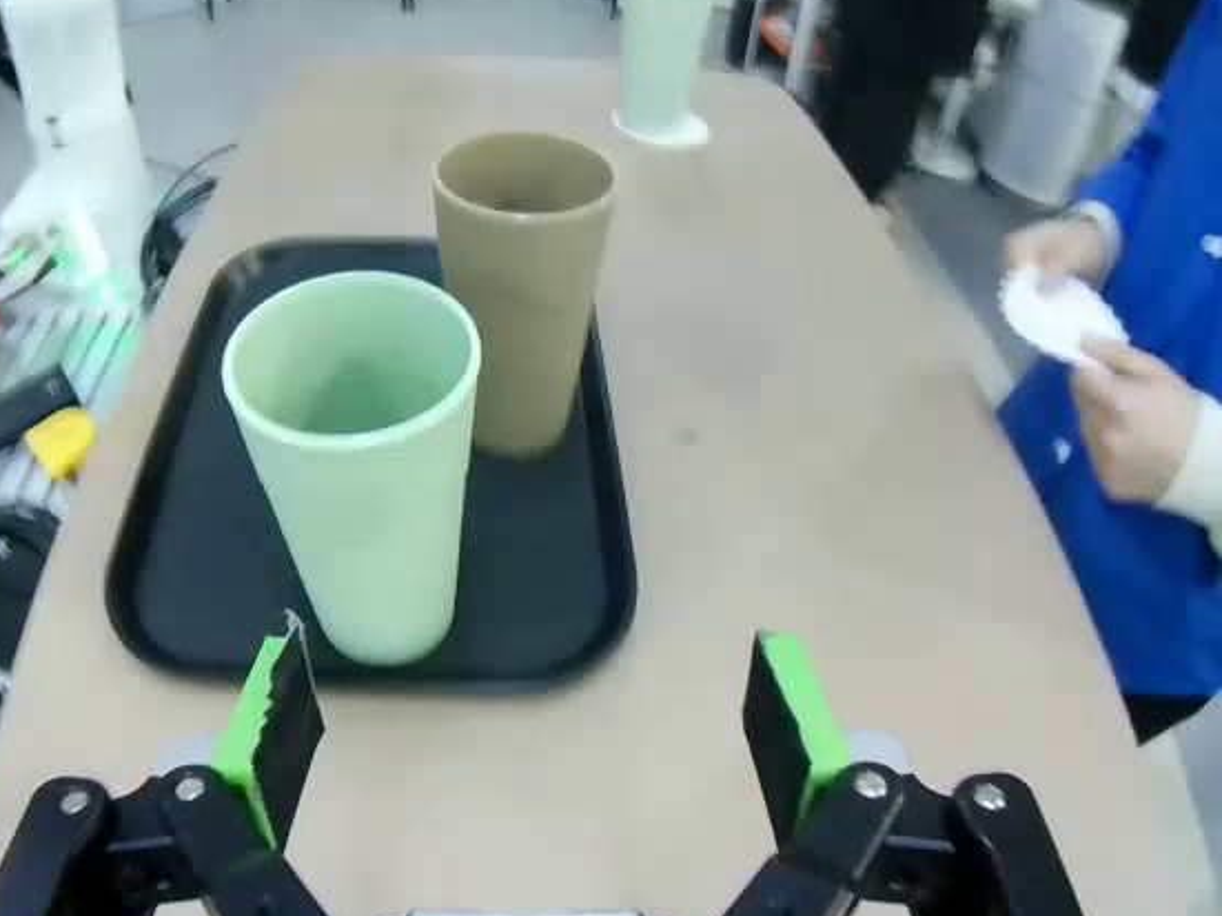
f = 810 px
- object width the mint cup: 7.8 cm
- lens-to-mint cup distance: 24.0 cm
- camera-to-tray distance: 39.2 cm
